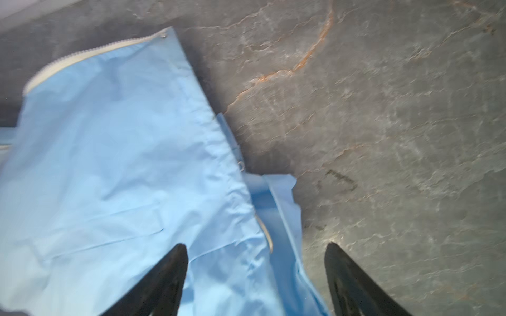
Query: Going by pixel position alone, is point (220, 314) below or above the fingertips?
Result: Point (220, 314) appears below the fingertips in the photo.
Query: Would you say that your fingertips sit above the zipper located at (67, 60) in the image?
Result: No.
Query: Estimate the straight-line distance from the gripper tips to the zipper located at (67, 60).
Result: About 0.270 m straight-line.
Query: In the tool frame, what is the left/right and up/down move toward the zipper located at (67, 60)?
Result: The gripper should go 0.203 m to the left and 0.084 m up.
